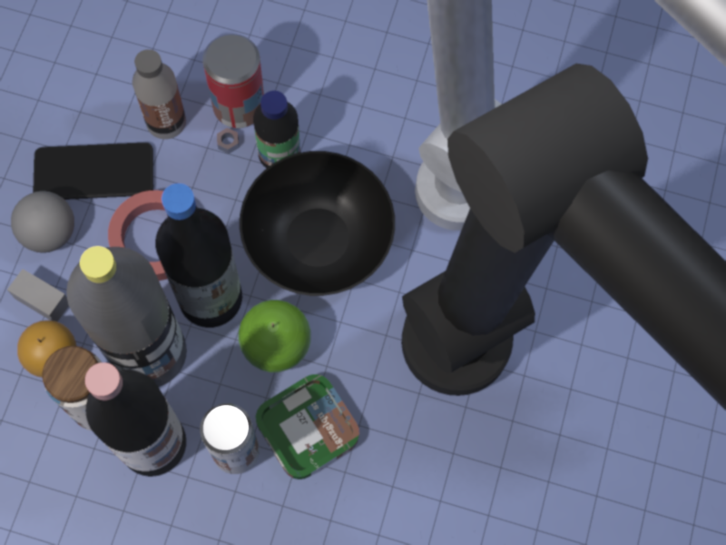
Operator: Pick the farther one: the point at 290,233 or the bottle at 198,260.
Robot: point at 290,233
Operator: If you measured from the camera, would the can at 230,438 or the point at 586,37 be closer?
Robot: can at 230,438
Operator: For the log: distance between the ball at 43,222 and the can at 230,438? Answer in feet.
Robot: 1.2
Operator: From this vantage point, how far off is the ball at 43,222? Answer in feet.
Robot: 4.3
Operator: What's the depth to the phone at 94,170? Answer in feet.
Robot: 4.6
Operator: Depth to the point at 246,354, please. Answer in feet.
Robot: 4.2
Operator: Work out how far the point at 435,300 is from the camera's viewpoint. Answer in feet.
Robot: 3.8
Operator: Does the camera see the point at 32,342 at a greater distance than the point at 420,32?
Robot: no
